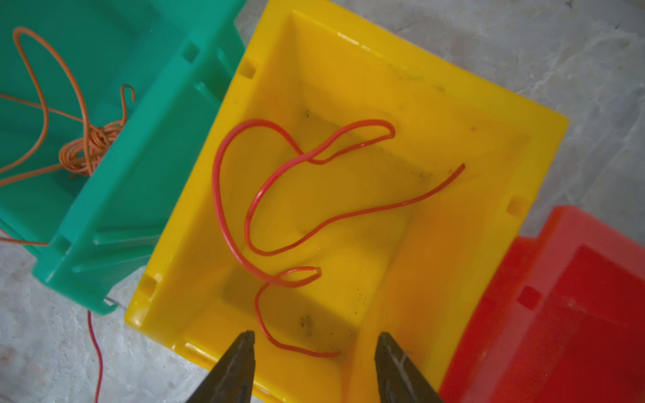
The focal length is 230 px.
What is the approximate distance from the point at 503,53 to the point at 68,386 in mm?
403

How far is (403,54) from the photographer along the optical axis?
0.285 feet

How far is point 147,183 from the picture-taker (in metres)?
0.11

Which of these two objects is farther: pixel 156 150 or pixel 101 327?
pixel 101 327

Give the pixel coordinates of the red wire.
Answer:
(216, 170)

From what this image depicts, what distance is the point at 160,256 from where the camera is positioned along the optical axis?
0.309ft

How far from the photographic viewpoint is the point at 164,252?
0.09 meters

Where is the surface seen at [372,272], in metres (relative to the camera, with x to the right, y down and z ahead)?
(0.042, 0.039, 0.159)

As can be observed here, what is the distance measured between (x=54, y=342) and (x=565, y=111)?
0.42 m

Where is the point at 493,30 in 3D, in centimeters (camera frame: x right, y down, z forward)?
(12.8, -12.0, 16.0)

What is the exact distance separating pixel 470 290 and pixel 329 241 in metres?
0.09

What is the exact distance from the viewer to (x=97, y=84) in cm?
16.7

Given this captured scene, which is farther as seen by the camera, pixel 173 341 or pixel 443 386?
pixel 173 341

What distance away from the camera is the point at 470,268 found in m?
0.08

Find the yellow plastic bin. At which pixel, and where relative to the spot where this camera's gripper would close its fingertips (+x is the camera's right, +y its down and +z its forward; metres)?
[418,80], offset (0.041, -0.099, -0.007)

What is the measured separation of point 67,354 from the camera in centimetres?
17.8

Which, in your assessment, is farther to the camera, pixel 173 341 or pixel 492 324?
pixel 173 341

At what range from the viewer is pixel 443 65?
0.09m

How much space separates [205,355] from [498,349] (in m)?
0.14
